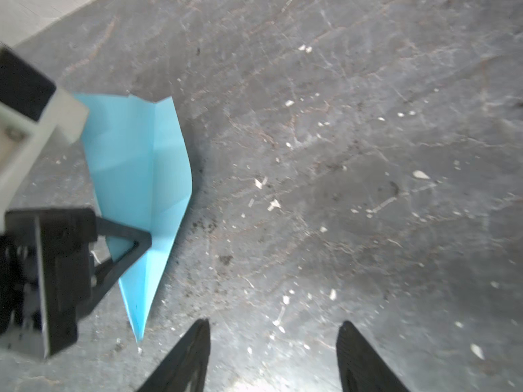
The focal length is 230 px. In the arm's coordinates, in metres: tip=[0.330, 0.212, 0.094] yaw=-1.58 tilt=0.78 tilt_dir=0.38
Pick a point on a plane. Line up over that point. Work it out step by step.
Plane: pixel (140, 167)
Spot straight below the gripper: (310, 299)
Gap right in the image ~ -0.139 m
Gap up in the image ~ 0.105 m
Image right, in the arm's axes = (cos(yaw), sin(yaw)) = (cos(-1.58), sin(-1.58)) = (-0.009, -1.000)
Image up, in the arm's axes = (-sin(yaw), cos(yaw)) = (1.000, -0.009)
Move = gap right * image right + gap up * image up = -0.139 * (-0.009, -1.000) + 0.105 * (1.000, -0.009) = (0.106, 0.138) m
New position = tip + move = (0.330, 0.212) + (0.106, 0.138) = (0.436, 0.350) m
Distance to move = sqrt(0.106**2 + 0.138**2) = 0.174 m
Lined up to begin with (within 0.02 m)? 0.174 >= 0.02, so no
